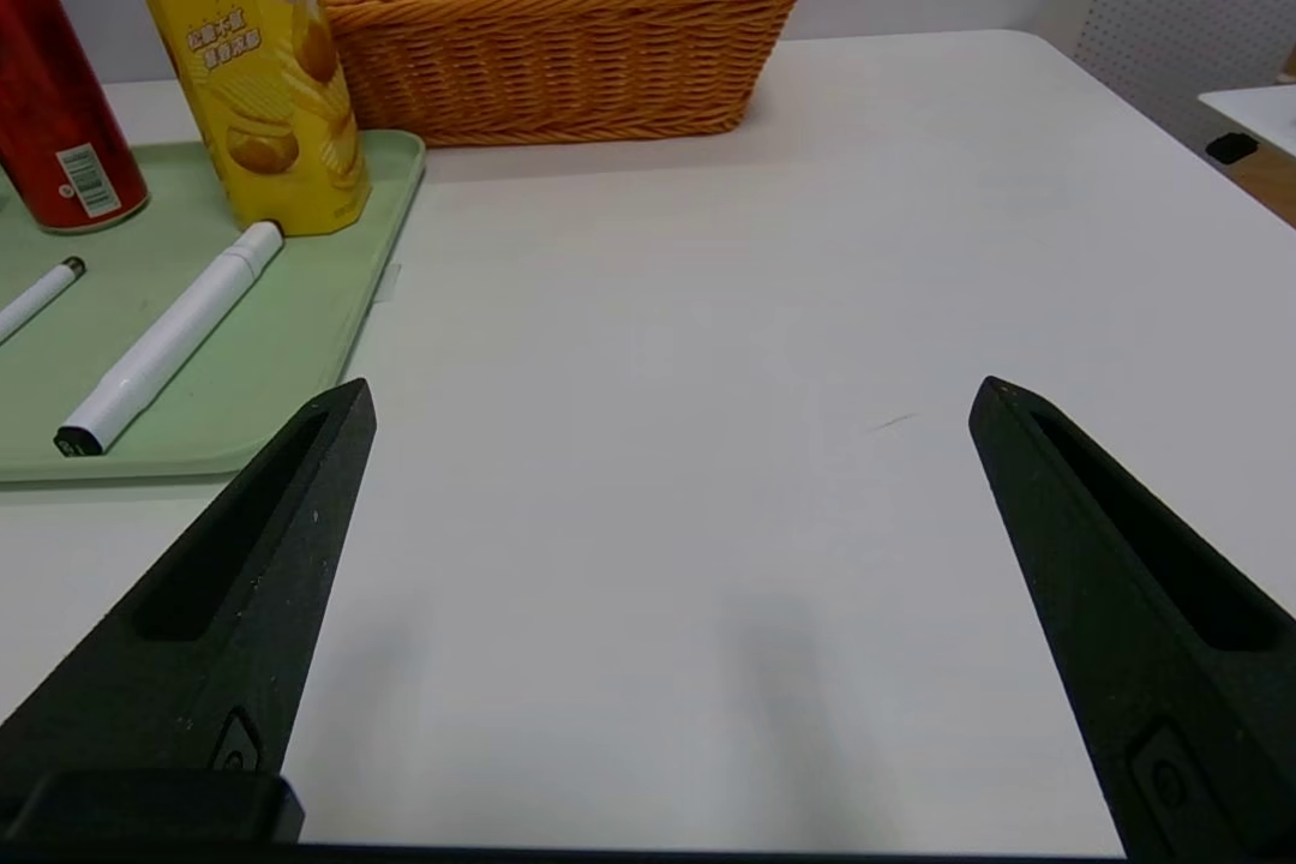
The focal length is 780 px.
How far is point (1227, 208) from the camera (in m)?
0.375
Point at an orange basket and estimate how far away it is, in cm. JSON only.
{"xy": [471, 70], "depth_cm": 41.2}
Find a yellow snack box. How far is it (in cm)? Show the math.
Location: (252, 46)
Edge pixels: (201, 132), (342, 74)
Span in the image = √((342 − 201)² + (132 − 74)²) = 152 px
Real span ≈ 6.6 cm
Depth = focal length × real span ÷ span in the image = 780 × 6.6 ÷ 152 = 33.9 cm
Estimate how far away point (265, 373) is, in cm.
29.8
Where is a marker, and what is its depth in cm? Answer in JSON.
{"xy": [167, 343], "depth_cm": 29.6}
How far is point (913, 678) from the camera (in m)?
0.193
